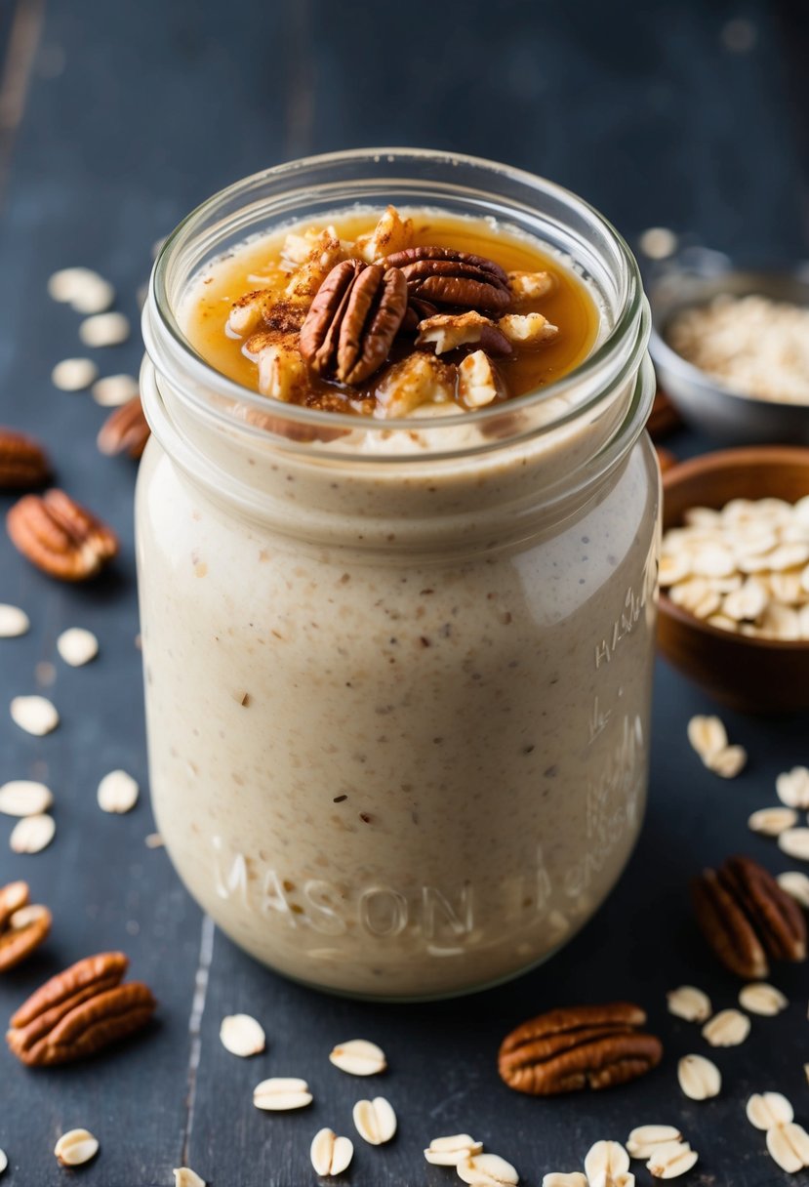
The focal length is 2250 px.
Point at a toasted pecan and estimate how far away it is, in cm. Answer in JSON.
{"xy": [578, 1049], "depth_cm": 40.4}
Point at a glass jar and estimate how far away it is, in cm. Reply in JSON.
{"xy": [397, 625], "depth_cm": 35.1}
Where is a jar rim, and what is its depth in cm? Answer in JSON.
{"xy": [313, 418], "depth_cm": 33.5}
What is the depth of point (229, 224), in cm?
39.1
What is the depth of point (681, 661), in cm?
47.1
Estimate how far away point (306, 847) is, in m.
0.38
